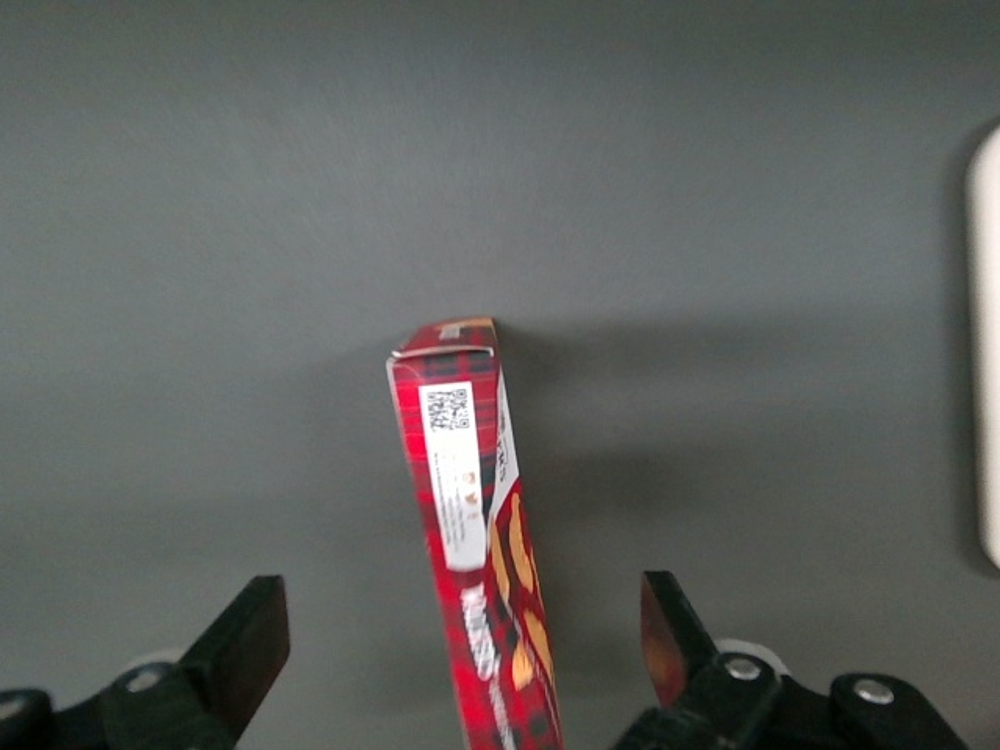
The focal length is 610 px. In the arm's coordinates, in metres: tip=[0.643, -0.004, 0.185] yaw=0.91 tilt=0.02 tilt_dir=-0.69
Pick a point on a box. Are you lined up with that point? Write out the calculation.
Box: at (469, 485)
Going straight down, the gripper lands at: (470, 493)
Gap right in the picture: about 0.000 m
Gap up in the picture: about 0.003 m
Picture right, in the arm's axes = (cos(yaw), sin(yaw)) = (cos(0.91), sin(0.91)) = (0.614, 0.790)
Picture up, in the arm's axes = (-sin(yaw), cos(yaw)) = (-0.790, 0.614)
Move = gap right * picture right + gap up * picture up = 0.000 * (0.614, 0.790) + 0.003 * (-0.790, 0.614) = (-0.002, 0.002) m
New position = tip + move = (0.643, -0.004) + (-0.002, 0.002) = (0.641, -0.002) m
Distance to move = sqrt((-0.002)^2 + 0.002^2) = 0.003 m
Lined up (within 0.02 m)? 0.003 < 0.02, so yes
